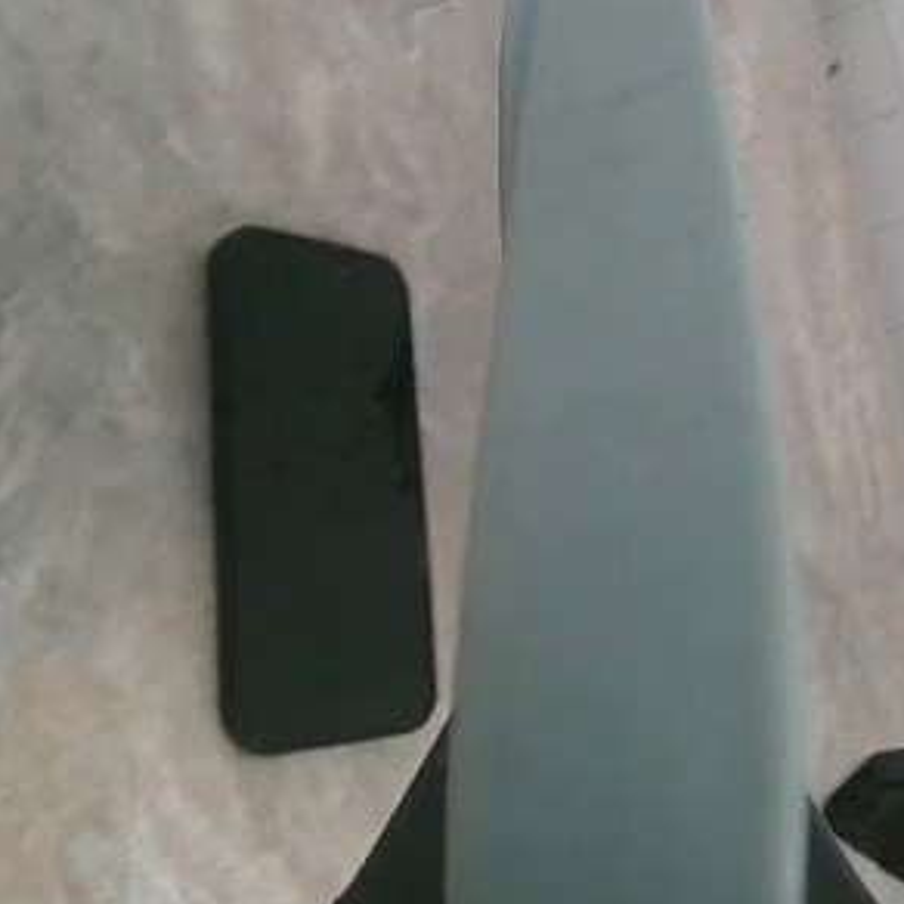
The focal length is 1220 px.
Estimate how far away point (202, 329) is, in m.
0.349
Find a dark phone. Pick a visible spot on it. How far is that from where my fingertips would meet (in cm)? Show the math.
Where the fingertips would meet: at (601, 711), depth: about 9.6 cm
Dark phone: at (317, 450), depth: about 35.7 cm
Ahead = object depth - fingertip depth = 35.7 - 9.6 = 26.1 cm
Right of the fingertips: about -8.0 cm
Down from the fingertips: about 1.3 cm
Distance = sqrt(ahead^2 + right^2 + down^2) = sqrt(26.1^2 + (-8.0)^2 + 1.3^2) = 27.3 cm
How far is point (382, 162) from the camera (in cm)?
42.9
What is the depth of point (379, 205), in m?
0.421
